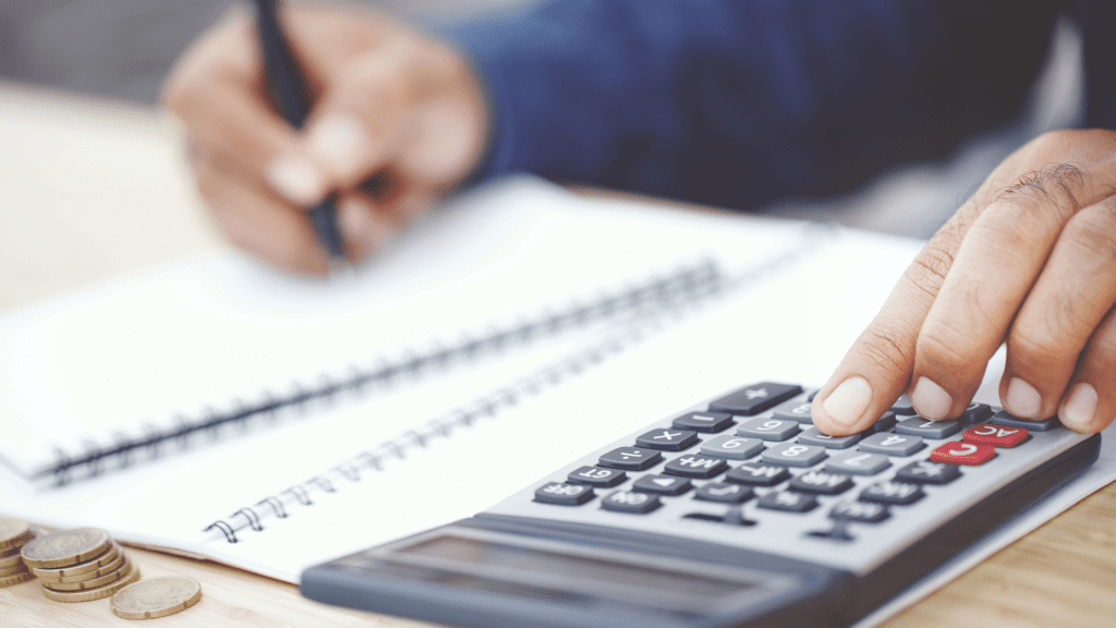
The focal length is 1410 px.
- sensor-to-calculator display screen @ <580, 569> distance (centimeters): 29
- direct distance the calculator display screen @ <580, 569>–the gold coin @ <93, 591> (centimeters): 12
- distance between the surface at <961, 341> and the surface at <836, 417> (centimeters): 3
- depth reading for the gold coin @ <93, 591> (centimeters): 32
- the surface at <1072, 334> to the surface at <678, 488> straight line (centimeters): 10
